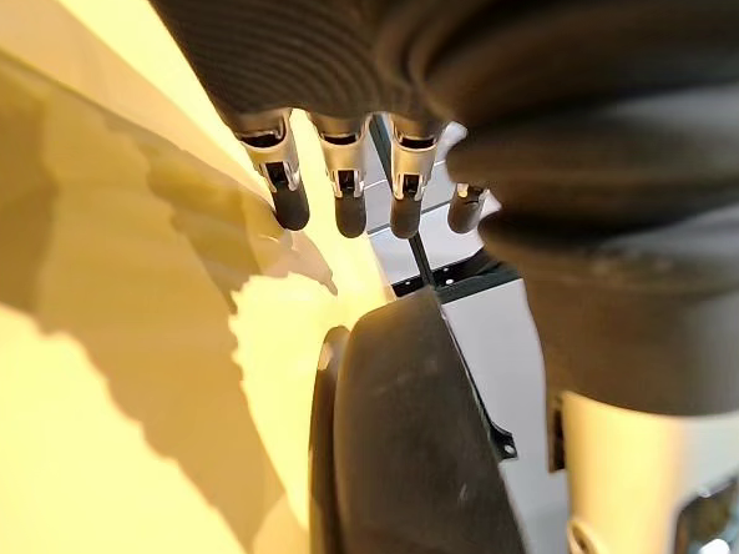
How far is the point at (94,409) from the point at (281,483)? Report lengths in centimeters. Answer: 6.4 cm
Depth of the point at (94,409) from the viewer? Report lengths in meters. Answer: 0.066 m
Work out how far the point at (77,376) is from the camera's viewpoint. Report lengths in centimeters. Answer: 6.5 cm
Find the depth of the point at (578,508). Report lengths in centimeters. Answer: 6.6 cm
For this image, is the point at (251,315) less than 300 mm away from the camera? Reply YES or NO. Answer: YES
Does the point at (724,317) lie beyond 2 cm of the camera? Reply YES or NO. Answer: YES
